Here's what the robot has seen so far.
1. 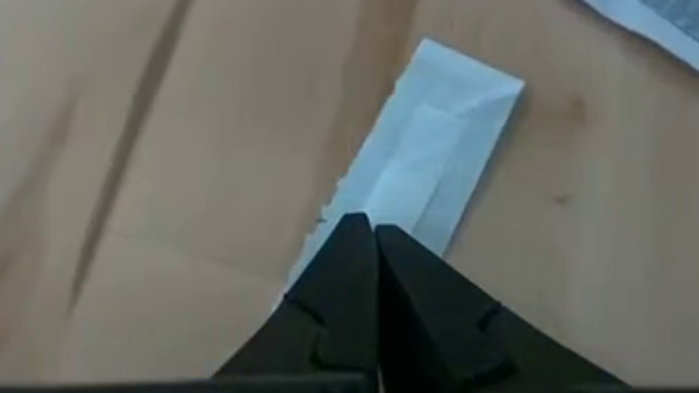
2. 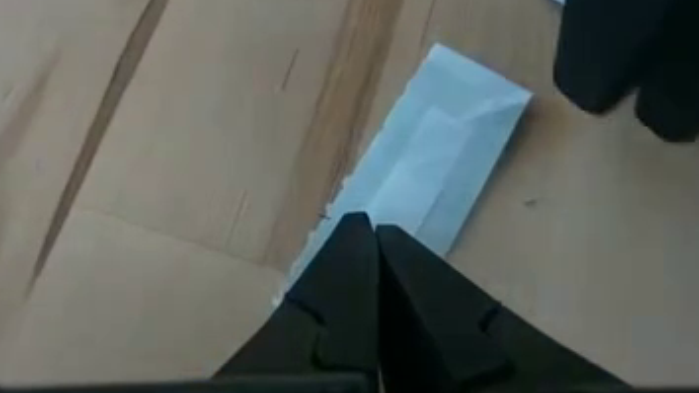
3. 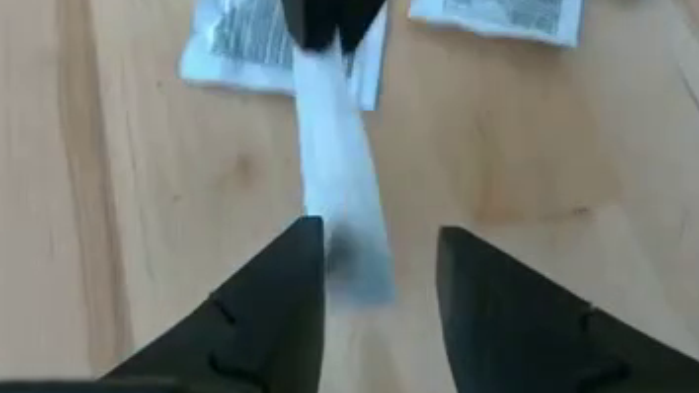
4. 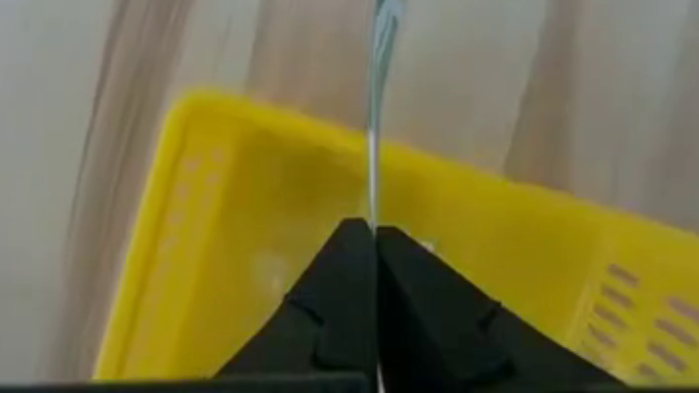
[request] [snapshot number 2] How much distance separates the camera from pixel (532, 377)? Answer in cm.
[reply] 6cm, roughly.
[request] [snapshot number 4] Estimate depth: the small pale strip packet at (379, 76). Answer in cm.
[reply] It's 19cm away.
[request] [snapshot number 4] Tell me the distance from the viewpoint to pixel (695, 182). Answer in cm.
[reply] That's 21cm.
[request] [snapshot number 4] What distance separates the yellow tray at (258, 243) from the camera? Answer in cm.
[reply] 20cm or so.
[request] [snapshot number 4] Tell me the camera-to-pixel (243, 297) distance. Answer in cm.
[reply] Maybe 20cm.
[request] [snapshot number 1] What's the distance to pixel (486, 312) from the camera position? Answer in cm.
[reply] Its depth is about 8cm.
